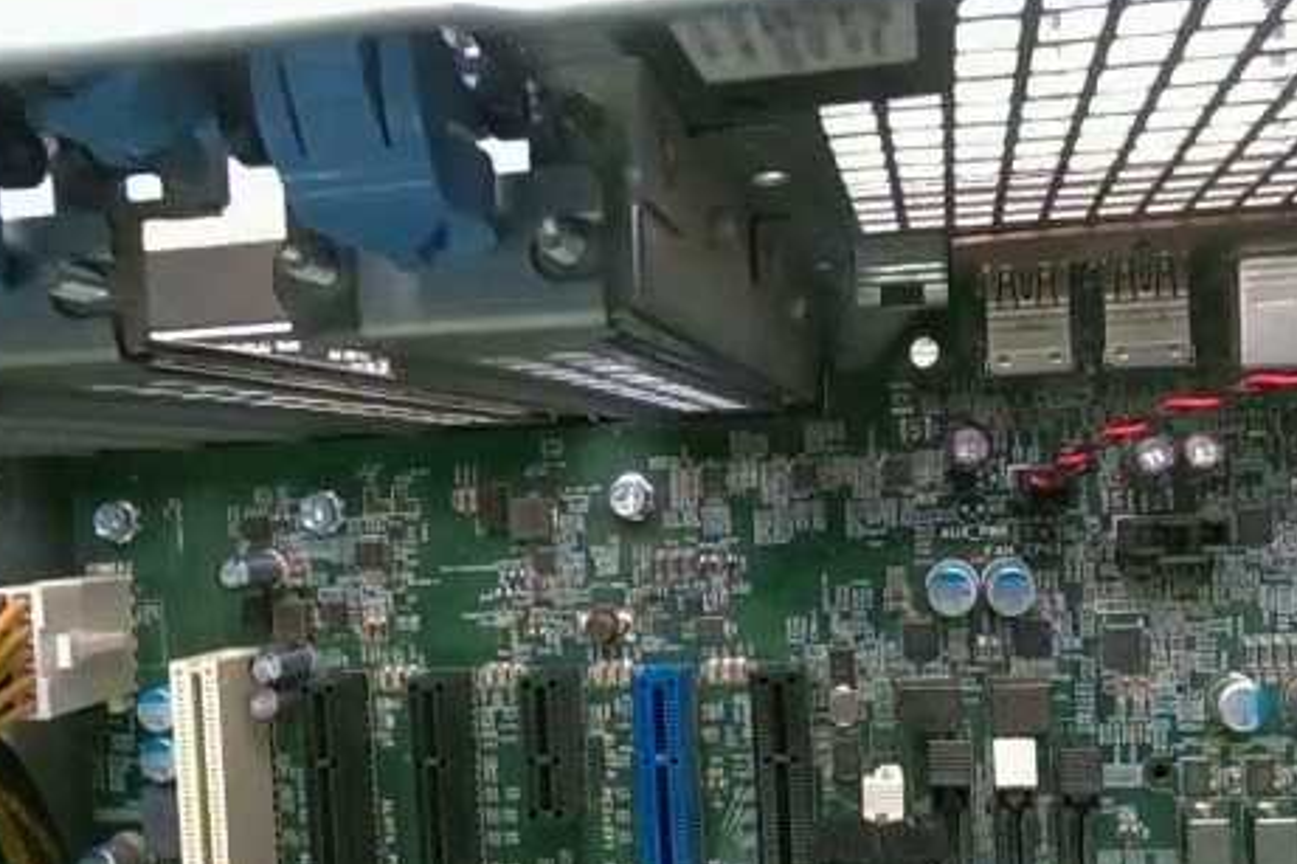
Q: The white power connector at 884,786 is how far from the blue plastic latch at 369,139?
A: 12.8 centimetres
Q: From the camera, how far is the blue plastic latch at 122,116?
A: 7.8 centimetres
